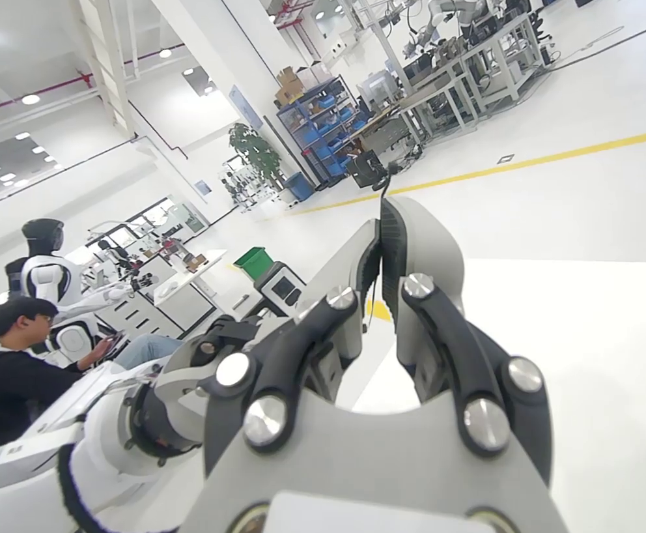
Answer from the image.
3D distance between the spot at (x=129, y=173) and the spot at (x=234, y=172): 197 cm.
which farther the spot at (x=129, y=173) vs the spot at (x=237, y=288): The spot at (x=129, y=173).
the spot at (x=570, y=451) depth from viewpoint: 25 cm.
